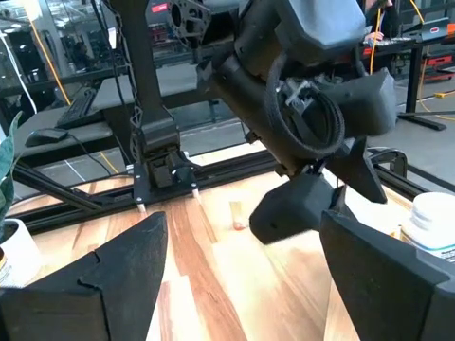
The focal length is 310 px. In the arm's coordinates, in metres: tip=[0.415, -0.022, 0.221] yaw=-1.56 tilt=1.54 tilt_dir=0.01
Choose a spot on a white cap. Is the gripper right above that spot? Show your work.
White cap: pixel (439, 207)
Where the gripper would land: below the picture
Offset right in the picture: about 0.155 m
Offset up in the picture: about 0.121 m
Picture right, in the arm's axes = (cos(yaw), sin(yaw)) = (cos(-1.56), sin(-1.56)) = (0.011, -1.000)
Picture up, in the arm's axes = (-sin(yaw), cos(yaw)) = (1.000, 0.011)
Move = offset right * picture right + offset up * picture up = 0.155 * (0.011, -1.000) + 0.121 * (1.000, 0.011) = (0.123, -0.154) m
Goal = tip + move = (0.415, -0.022) + (0.123, -0.154) = (0.538, -0.176) m
Distance to move = sqrt(0.123^2 + (-0.154)^2) = 0.197 m
Lined up (within 0.02 m)? 0.197 >= 0.02, so no
